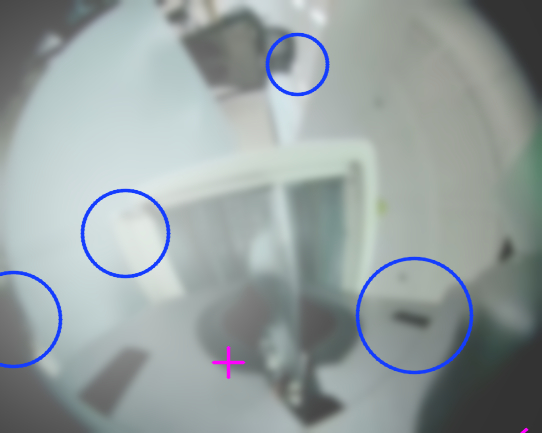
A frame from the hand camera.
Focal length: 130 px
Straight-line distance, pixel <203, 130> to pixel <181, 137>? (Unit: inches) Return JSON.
{"answer_in": 5.2}
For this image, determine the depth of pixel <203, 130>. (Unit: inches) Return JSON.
{"answer_in": 12.6}
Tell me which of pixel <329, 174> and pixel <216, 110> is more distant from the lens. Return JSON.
{"answer": "pixel <216, 110>"}
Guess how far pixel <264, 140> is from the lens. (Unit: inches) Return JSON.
{"answer_in": 29.4}
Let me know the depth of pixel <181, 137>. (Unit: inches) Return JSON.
{"answer_in": 8.7}
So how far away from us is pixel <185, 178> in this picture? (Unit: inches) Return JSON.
{"answer_in": 3.7}
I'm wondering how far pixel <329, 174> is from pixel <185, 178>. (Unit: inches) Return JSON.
{"answer_in": 4.7}
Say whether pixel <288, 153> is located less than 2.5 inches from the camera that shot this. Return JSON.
{"answer": false}
